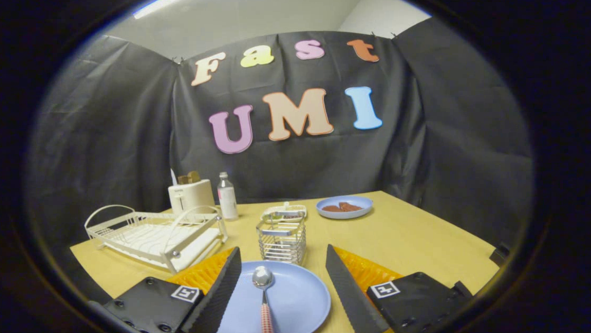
| dist the plate @ (302, 302) to the spoon @ (264, 302) | 2.0 inches. |
| dist the table @ (418, 239) to pixel (248, 216) | 22.3 inches. |
| dist pixel (305, 94) to the rack @ (154, 236) | 40.4 inches. |
| dist pixel (310, 83) to pixel (368, 229) | 35.7 inches. |
| dist pixel (311, 142) to pixel (372, 176) | 15.0 inches. |
| the rack @ (154, 236) z distance from camera | 14.2 inches. |
| lens-to-pixel (305, 94) distance | 35.8 inches. |
